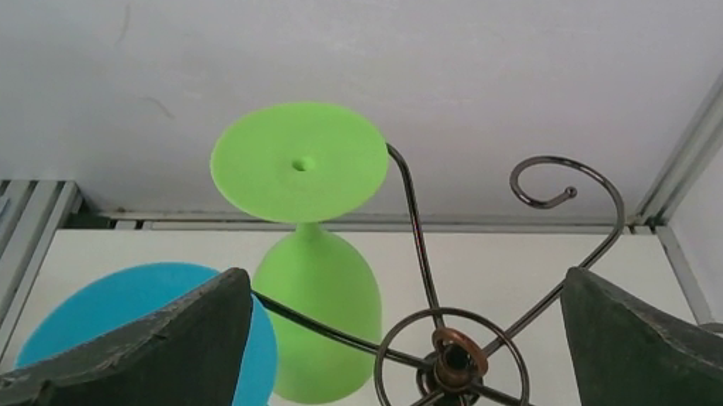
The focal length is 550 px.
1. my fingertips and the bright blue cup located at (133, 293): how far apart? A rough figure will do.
About 10 centimeters from the bright blue cup located at (133, 293).
